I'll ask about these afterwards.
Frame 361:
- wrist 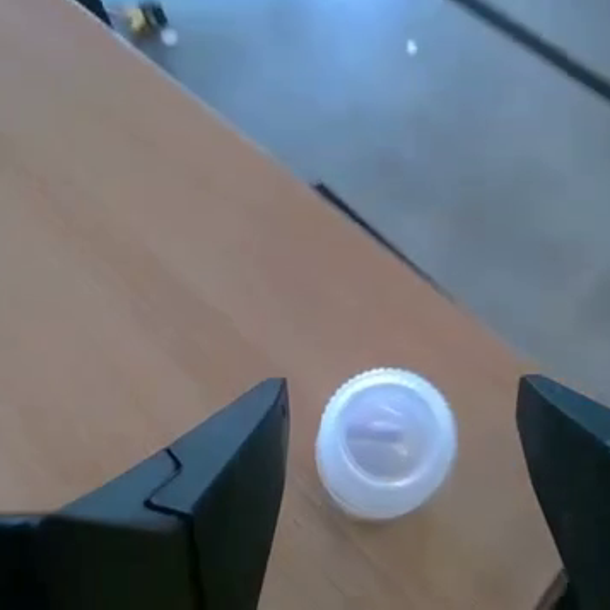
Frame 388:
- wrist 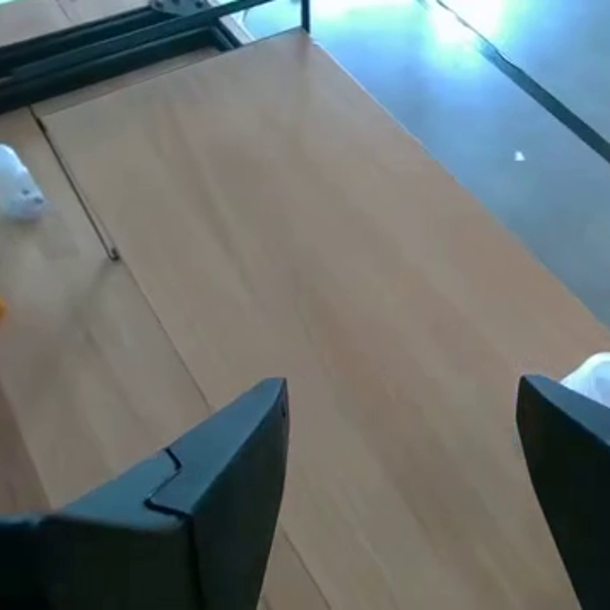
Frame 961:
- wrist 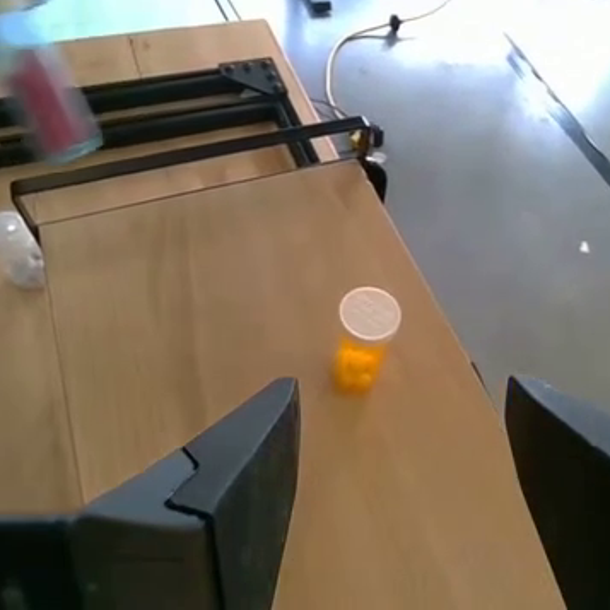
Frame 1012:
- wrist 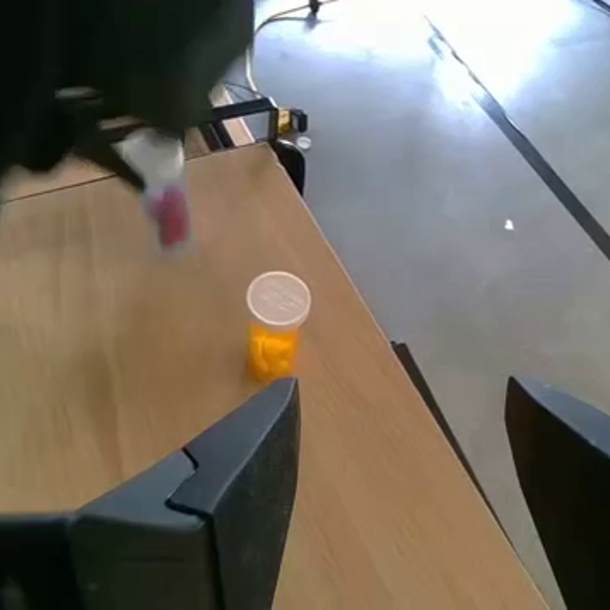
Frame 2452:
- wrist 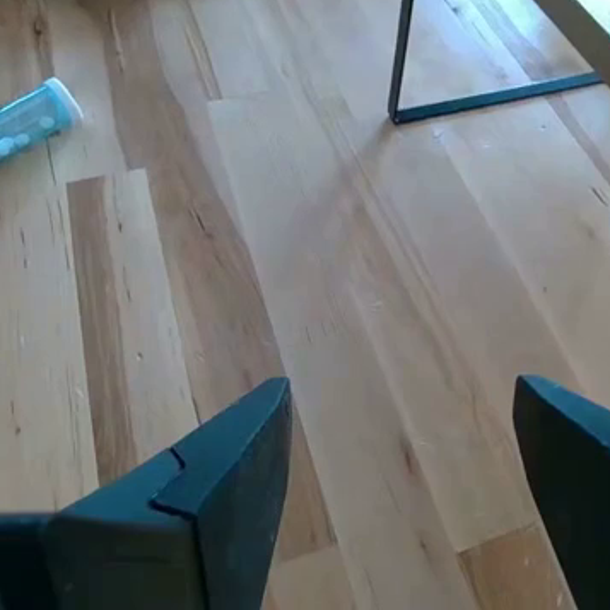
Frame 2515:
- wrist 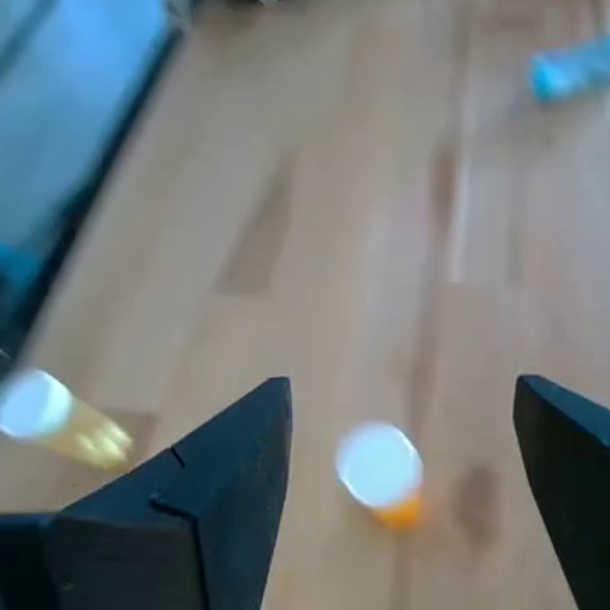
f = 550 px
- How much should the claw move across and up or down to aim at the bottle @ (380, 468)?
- 0.004 metres left, 0.061 metres down
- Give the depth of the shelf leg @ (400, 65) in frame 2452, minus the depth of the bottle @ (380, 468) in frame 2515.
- 0.145 metres
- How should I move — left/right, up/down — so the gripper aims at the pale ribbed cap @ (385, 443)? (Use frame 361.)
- 0.005 metres left, 0.021 metres down
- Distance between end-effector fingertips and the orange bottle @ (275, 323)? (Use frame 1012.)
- 0.121 metres
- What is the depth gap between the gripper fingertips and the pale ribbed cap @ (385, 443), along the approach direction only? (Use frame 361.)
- 0.015 metres
